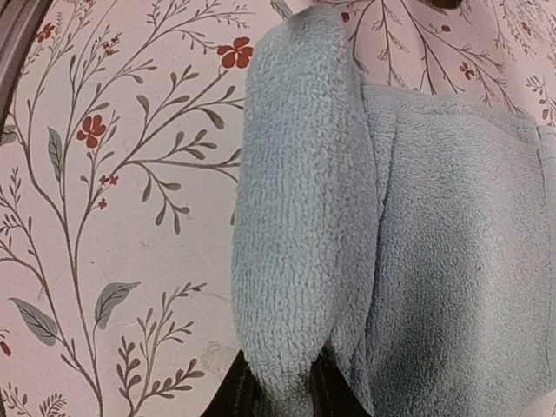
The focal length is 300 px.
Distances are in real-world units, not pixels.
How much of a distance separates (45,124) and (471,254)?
0.696 ft

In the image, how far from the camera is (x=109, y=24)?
124 millimetres

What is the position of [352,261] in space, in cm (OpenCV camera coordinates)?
(2.2, 1.6, 8.5)

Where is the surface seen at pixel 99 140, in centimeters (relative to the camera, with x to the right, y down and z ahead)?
(-8.1, -3.0, 11.4)

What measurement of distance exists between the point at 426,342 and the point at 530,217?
9.4 cm

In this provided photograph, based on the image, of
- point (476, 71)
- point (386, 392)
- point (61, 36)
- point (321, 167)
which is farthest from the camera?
point (476, 71)

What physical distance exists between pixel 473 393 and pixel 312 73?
0.509 ft

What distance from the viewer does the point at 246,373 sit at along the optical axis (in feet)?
0.242

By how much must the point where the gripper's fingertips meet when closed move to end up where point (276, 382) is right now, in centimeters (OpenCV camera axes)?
(-0.2, -0.4, -2.1)

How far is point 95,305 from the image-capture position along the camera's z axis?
0.104 metres

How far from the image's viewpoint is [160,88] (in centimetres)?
12.1

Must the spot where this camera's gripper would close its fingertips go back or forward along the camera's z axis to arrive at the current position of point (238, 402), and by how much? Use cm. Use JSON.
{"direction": "back", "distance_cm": 3.2}

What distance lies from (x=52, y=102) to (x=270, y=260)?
138mm

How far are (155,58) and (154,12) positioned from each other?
0.115 ft

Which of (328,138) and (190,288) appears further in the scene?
(190,288)

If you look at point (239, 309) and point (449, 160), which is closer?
point (239, 309)

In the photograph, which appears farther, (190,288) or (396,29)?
(396,29)

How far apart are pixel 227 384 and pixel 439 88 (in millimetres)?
164

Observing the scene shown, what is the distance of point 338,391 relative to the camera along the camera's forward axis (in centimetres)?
6.4

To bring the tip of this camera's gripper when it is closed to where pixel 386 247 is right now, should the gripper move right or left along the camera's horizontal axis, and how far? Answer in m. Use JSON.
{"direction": "right", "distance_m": 0.041}

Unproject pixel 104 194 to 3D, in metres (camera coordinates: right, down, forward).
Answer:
(-0.074, -0.005, 0.111)

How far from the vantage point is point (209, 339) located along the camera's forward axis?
10.7 centimetres

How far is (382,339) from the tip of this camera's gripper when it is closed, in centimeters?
4.1

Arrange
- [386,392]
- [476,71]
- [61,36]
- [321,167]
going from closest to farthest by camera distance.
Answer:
[321,167]
[386,392]
[61,36]
[476,71]

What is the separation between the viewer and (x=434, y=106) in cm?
13.0

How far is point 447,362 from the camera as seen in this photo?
103 millimetres

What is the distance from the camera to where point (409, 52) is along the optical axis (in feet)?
0.450
